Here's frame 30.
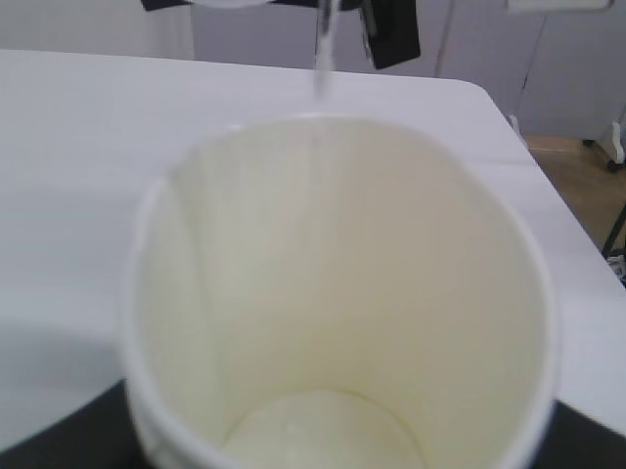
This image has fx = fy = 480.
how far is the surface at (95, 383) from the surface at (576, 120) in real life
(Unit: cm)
194.0 cm
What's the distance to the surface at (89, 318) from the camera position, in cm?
21.1 cm
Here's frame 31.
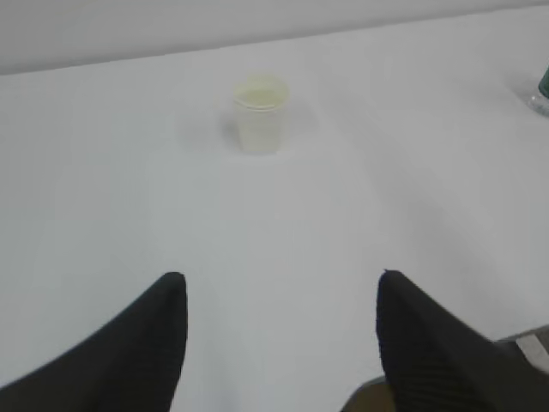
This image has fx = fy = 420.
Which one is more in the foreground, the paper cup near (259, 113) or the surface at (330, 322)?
The surface at (330, 322)
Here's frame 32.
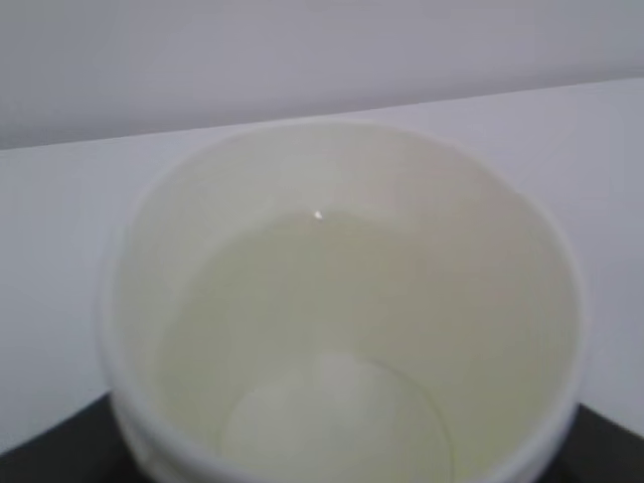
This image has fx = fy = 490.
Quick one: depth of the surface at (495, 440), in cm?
8.1 cm
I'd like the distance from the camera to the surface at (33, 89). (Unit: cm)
29.4 cm
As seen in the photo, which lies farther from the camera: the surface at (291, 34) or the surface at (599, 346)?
The surface at (291, 34)
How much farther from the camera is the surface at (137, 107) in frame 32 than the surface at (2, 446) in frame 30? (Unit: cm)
15.5 cm
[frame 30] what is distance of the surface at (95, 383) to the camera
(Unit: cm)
18.5 cm
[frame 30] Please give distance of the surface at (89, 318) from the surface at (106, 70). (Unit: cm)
31.1 cm
